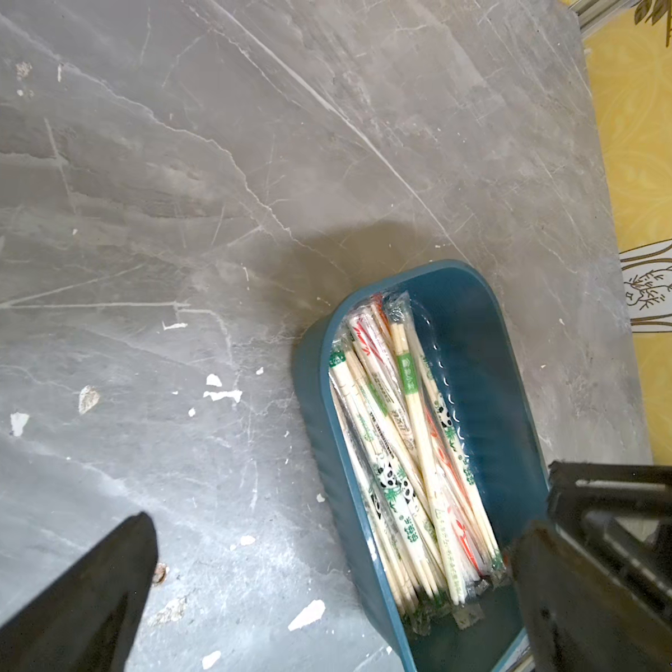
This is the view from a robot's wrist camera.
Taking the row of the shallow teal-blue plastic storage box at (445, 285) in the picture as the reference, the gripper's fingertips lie below it.
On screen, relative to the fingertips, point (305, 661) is lower.
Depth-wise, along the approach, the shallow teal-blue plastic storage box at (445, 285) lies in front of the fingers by 0.199 m.
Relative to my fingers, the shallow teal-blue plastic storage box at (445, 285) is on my right.
